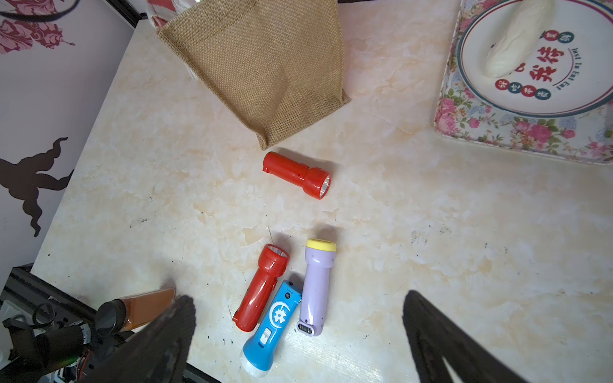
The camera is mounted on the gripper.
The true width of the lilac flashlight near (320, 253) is 0.035 metres.
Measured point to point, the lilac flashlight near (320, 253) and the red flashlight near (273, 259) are 0.073 metres apart.
